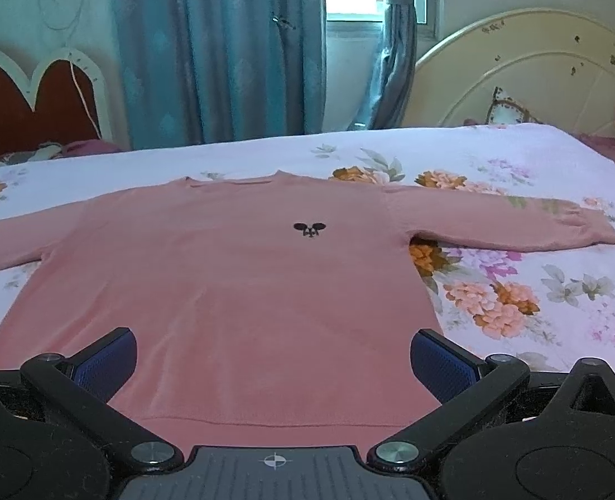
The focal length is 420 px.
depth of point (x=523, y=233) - 0.566 metres
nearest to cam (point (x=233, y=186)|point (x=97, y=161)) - Point (x=233, y=186)
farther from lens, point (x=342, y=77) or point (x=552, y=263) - Point (x=342, y=77)
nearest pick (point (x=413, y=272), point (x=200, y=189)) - Point (x=413, y=272)
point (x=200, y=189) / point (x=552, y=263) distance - 0.572 metres
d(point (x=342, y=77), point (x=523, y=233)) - 1.294 metres
